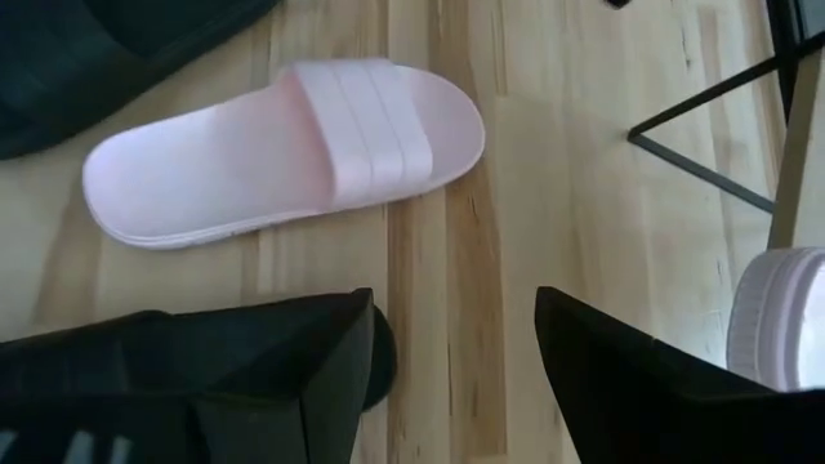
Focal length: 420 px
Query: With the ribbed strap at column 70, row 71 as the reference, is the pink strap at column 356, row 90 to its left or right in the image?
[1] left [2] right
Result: [2] right
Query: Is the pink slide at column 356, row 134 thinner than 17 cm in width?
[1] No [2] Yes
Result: [2] Yes
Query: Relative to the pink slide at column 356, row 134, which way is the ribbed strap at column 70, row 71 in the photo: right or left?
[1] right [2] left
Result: [2] left
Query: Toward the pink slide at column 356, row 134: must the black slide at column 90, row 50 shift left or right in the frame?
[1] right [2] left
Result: [1] right
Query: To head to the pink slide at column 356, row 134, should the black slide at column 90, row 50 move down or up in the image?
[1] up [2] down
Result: [2] down
